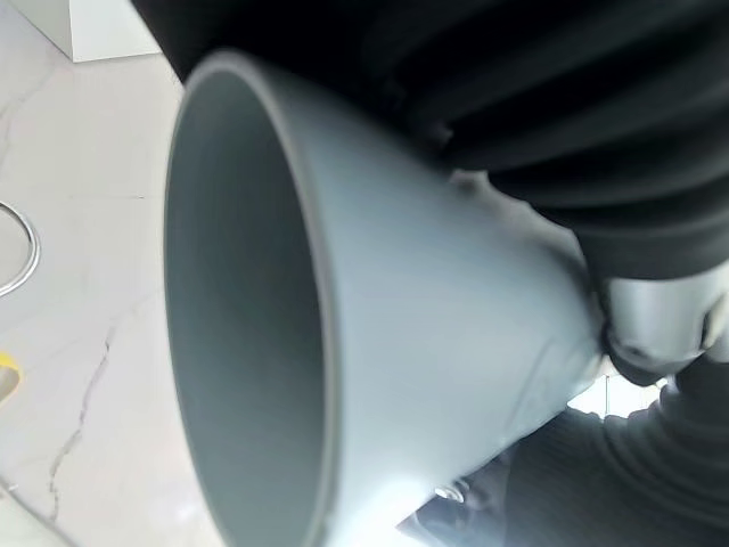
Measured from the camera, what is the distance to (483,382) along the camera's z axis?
83 mm

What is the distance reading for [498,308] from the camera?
8.4 cm

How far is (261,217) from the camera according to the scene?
104mm

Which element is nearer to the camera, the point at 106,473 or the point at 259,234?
the point at 259,234

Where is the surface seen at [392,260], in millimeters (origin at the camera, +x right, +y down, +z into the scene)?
(4, -6, 62)

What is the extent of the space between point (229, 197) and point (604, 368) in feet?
0.400

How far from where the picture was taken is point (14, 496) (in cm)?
57.0

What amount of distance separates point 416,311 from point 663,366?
0.083 meters

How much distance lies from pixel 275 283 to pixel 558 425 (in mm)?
114

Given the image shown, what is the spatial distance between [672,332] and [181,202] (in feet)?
0.455

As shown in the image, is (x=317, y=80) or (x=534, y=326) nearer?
(x=317, y=80)

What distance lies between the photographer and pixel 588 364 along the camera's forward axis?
10.5 centimetres

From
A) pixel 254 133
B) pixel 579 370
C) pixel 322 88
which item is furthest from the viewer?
pixel 579 370

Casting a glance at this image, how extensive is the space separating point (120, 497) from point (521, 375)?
825 millimetres

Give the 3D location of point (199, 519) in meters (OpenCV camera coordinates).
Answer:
(-0.336, 0.441, 0.695)

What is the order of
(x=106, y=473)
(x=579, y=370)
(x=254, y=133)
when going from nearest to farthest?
(x=254, y=133)
(x=579, y=370)
(x=106, y=473)

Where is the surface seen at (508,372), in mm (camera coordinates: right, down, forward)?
(34, 20, 89)

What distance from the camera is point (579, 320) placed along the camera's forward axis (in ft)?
0.337

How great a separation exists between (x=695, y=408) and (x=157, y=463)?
845 mm

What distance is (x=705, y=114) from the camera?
0.166ft

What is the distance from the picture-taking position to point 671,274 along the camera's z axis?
0.079 m

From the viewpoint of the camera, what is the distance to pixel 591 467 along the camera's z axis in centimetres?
11.8
